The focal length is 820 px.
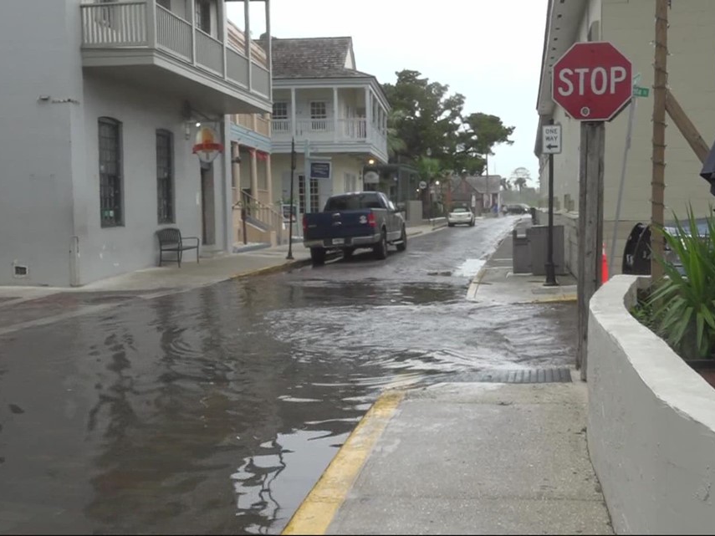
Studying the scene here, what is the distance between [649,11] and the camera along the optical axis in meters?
12.7

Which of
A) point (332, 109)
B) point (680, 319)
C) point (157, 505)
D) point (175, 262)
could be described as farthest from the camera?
point (332, 109)

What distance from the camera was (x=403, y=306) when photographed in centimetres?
1220

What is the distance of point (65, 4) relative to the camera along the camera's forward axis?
48.9ft

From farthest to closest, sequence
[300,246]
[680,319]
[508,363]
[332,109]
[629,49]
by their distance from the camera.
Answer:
1. [332,109]
2. [300,246]
3. [629,49]
4. [508,363]
5. [680,319]

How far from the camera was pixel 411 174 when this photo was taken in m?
57.5

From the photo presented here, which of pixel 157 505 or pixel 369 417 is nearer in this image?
pixel 157 505

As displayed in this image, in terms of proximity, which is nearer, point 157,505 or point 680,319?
point 157,505

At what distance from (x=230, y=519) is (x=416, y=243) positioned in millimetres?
26571

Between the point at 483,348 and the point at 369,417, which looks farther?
the point at 483,348

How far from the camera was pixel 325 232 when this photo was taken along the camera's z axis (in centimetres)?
2100

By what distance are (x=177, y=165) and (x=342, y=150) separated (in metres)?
15.3

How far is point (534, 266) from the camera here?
1546 cm

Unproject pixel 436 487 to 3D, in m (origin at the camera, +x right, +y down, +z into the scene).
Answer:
(0.42, 1.17, 4.36)

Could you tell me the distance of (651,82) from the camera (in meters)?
13.1

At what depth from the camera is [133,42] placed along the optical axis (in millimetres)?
15443

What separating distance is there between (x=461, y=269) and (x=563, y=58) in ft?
41.4

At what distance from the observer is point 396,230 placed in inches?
958

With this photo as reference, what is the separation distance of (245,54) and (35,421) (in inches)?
691

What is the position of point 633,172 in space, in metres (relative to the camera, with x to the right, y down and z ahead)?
(4.44, -1.53, 13.06)

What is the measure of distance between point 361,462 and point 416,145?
61020 millimetres

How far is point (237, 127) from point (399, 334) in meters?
18.6

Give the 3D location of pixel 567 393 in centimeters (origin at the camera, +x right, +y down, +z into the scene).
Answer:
(162, 97, 629)
